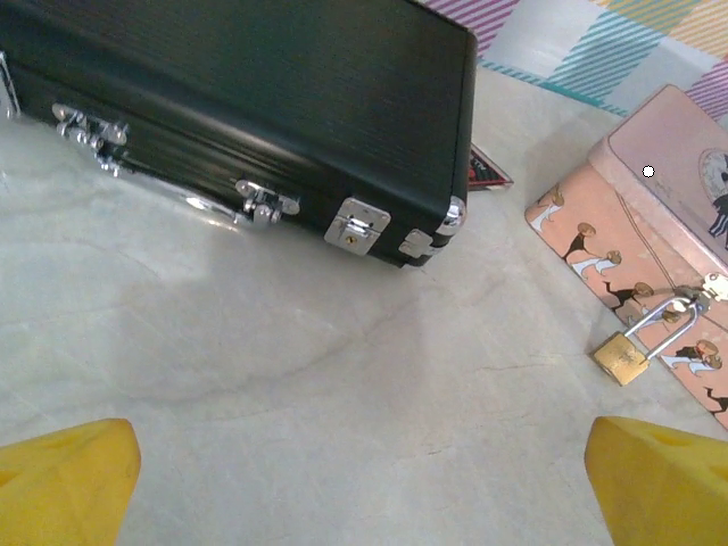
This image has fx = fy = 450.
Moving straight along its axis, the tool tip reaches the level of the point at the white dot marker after 9.2 in.
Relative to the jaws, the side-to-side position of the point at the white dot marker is 7.8 in to the right.
